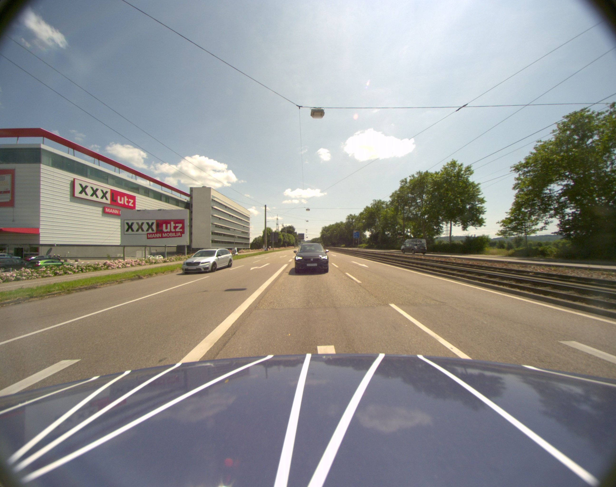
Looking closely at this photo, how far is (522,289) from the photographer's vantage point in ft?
27.1

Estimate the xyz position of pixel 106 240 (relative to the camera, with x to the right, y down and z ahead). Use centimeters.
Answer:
(-5674, -152, 6040)

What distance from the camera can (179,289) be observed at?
8504 mm

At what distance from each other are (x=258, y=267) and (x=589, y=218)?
97.1ft

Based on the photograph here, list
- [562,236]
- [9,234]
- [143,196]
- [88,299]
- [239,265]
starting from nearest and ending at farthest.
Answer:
1. [88,299]
2. [239,265]
3. [562,236]
4. [9,234]
5. [143,196]

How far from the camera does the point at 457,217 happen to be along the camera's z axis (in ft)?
131

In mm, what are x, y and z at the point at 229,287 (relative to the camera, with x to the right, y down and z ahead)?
(-3184, 1670, 8683)

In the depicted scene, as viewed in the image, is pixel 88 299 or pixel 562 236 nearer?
pixel 88 299

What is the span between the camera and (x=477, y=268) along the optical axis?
14.9 metres

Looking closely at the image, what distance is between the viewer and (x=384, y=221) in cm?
6371

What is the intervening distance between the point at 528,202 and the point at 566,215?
10.5 ft

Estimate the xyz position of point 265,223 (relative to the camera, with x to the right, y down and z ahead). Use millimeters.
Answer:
(-10789, -5540, 53916)

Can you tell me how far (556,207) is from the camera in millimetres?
24133

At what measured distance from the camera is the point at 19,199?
151ft

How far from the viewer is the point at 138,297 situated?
288 inches

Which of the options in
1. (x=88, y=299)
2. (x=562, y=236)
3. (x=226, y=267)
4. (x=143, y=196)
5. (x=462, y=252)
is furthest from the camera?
(x=143, y=196)

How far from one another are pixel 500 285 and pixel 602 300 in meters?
2.72

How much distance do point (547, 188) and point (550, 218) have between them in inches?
185

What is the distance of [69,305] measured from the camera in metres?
6.74

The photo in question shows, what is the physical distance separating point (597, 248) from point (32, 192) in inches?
3552

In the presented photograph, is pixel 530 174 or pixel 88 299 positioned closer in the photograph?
pixel 88 299

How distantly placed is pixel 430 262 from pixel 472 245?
74.8ft

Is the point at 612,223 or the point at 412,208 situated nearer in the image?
the point at 612,223
